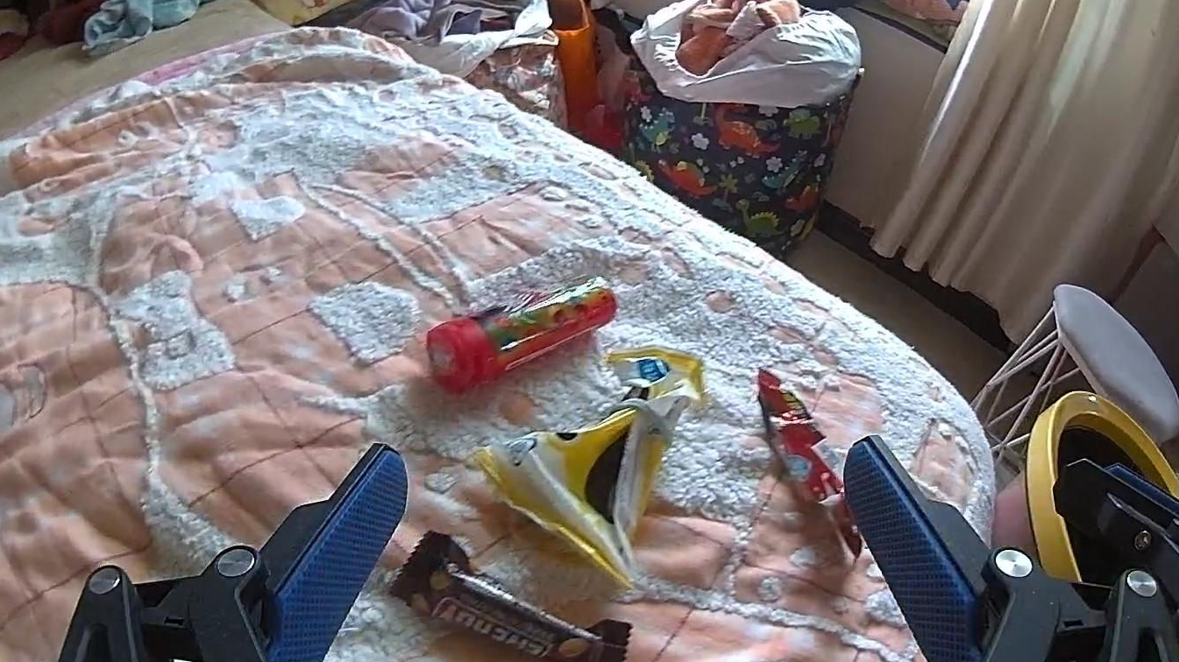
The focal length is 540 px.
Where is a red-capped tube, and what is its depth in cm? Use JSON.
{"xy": [470, 349], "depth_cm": 21.6}
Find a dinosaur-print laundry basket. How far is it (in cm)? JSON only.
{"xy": [752, 167], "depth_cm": 108.4}
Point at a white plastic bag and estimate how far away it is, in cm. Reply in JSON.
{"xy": [791, 65], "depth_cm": 93.7}
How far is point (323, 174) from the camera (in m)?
0.34
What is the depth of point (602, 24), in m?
1.55
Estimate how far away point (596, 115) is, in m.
1.57
